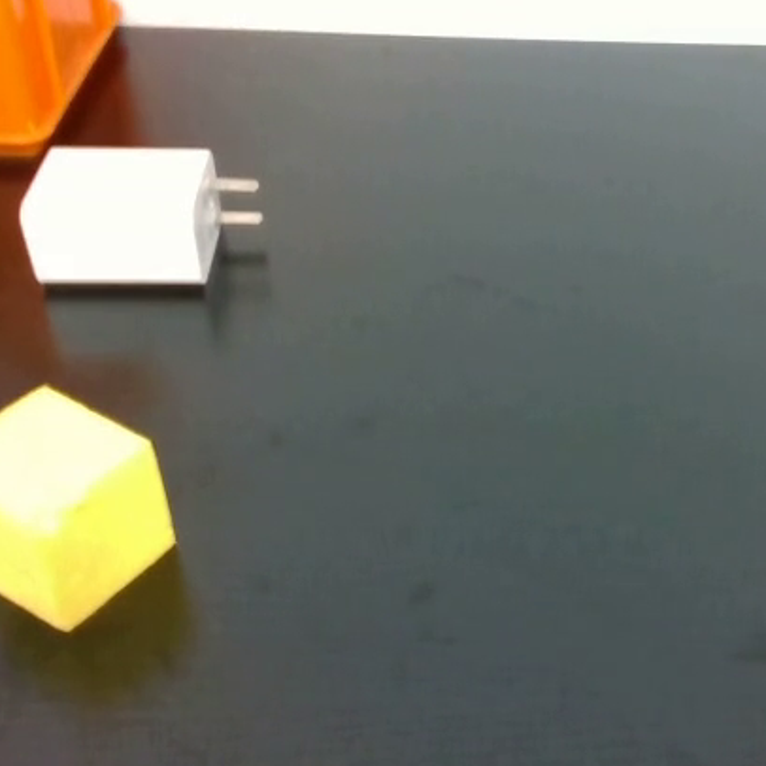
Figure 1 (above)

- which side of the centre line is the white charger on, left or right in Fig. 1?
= left
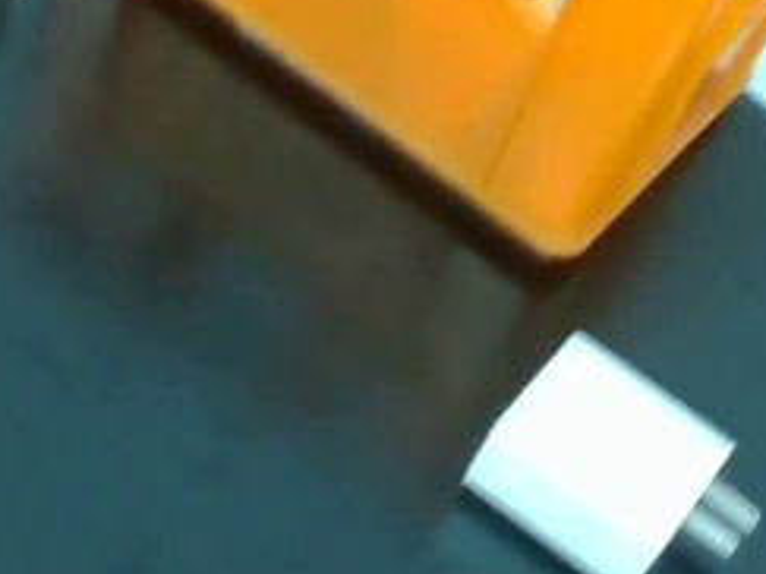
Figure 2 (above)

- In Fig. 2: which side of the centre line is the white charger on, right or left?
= right
